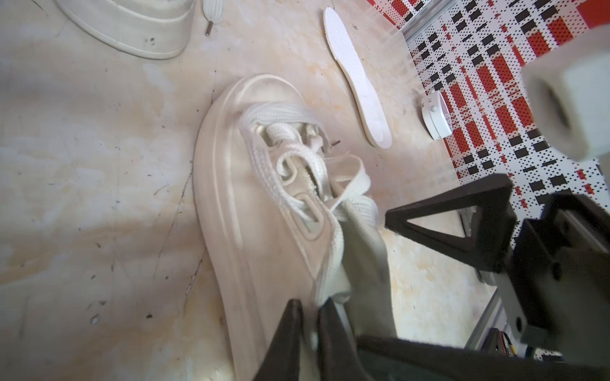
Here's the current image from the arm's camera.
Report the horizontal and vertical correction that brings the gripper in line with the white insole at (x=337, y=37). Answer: Right 51 mm, up 138 mm.
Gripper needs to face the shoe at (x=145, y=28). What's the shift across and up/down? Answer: Left 106 mm, up 112 mm.
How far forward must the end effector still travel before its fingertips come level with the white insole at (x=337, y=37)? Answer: 366 mm.
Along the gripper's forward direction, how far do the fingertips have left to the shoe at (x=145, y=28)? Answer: 105 mm.
